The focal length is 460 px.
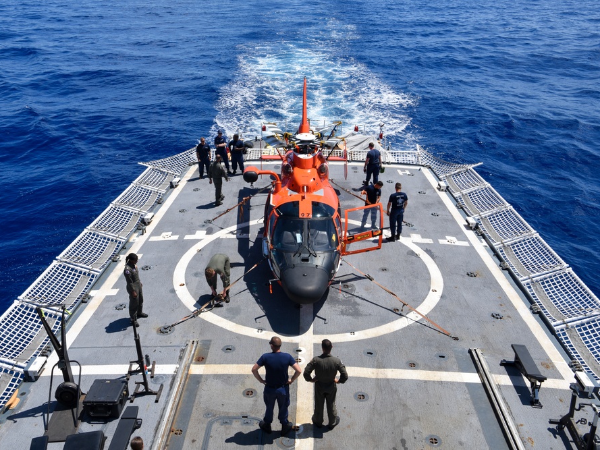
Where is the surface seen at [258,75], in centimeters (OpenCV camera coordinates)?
(-421, -1506, 4619)

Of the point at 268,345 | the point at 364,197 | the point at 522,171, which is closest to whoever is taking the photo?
the point at 268,345

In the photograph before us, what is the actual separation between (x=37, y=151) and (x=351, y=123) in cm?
2397

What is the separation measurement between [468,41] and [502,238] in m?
55.5

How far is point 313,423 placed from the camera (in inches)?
368

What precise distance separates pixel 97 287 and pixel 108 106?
113 ft

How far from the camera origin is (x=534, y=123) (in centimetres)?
3884

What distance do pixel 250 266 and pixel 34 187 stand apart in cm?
2184

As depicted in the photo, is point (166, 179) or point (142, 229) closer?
point (142, 229)

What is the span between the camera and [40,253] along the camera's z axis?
2377 centimetres

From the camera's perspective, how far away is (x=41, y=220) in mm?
26488

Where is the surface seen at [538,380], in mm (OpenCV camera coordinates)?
(5138, 3347, 9738)

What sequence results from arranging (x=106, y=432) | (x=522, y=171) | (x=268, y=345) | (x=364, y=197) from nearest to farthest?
(x=106, y=432)
(x=268, y=345)
(x=364, y=197)
(x=522, y=171)

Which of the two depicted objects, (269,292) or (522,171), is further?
(522,171)

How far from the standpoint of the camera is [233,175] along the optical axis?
71.1 feet

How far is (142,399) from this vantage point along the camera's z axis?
9980mm

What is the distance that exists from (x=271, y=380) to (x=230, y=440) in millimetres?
1861

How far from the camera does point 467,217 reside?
58.8 ft

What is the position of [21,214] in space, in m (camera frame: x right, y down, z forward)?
(-16.15, -0.59, 26.81)

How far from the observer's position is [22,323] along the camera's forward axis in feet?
39.2

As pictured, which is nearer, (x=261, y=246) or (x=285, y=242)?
(x=285, y=242)

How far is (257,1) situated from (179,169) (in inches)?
2591

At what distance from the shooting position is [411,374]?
1078cm
